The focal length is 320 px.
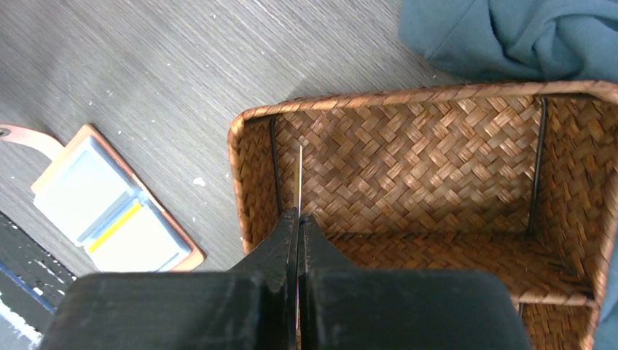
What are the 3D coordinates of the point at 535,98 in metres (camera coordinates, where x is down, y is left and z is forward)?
(-0.052, -0.150, 0.203)

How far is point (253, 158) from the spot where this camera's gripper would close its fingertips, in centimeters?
6.6

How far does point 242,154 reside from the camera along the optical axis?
17.9 centimetres

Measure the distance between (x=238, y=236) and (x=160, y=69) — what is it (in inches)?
5.99

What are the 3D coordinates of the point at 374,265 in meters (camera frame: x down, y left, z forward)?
(0.057, -0.046, 0.207)

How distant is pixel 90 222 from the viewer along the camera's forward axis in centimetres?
29.0

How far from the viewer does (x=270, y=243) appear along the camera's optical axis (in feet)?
0.33

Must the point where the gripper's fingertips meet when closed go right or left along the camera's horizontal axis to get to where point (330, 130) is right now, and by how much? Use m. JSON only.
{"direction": "right", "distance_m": 0.022}

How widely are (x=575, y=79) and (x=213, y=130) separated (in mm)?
232

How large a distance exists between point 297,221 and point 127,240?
9.13 inches

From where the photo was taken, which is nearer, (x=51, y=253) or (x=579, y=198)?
(x=579, y=198)

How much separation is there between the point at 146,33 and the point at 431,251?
0.27 metres

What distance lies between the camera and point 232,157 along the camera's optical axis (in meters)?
0.17

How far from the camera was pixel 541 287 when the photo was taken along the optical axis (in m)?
0.17

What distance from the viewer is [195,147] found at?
0.863 feet

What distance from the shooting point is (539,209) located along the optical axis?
0.21 meters

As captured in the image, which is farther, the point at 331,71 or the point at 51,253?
the point at 51,253

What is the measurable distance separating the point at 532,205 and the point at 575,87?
0.378ft

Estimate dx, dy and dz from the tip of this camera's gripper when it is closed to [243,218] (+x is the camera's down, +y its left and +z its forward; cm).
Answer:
(0.5, 3.3, 3.6)

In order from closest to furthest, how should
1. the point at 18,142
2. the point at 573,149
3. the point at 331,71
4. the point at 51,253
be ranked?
1. the point at 573,149
2. the point at 331,71
3. the point at 18,142
4. the point at 51,253

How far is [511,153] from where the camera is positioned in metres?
0.22

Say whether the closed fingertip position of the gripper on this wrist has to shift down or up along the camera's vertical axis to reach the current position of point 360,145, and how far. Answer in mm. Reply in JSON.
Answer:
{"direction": "up", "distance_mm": 43}

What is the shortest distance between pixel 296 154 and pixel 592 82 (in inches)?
6.84

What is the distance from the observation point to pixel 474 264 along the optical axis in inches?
7.71

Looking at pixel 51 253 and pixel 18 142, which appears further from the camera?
pixel 51 253

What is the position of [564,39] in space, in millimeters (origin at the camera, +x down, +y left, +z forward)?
(-68, -126, 152)

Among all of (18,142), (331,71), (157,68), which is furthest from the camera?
(18,142)
